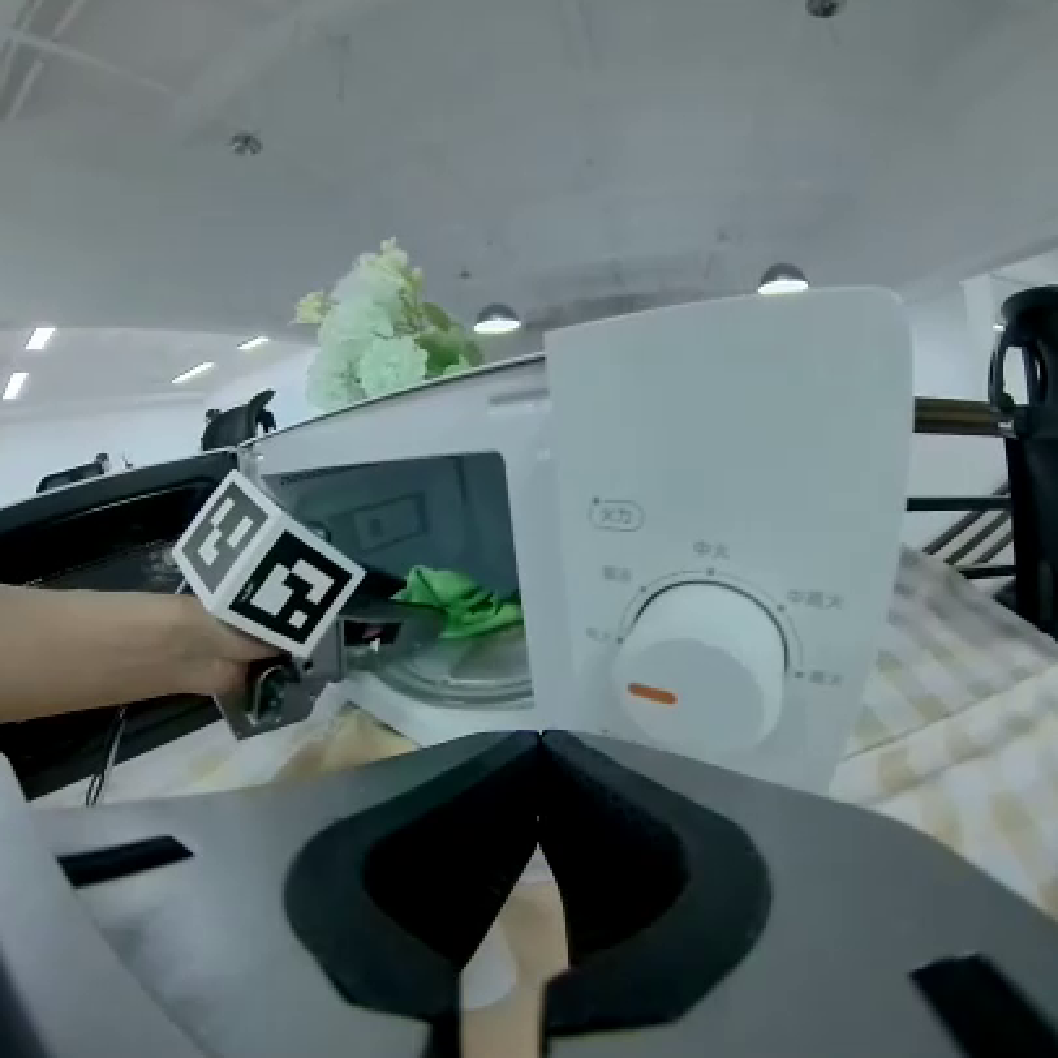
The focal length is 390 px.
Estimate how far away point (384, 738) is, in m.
0.293
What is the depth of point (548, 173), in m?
2.697
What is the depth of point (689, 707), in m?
0.081
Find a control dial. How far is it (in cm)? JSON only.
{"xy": [702, 660], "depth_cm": 7.7}
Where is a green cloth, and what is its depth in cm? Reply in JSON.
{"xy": [470, 611], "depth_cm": 34.5}
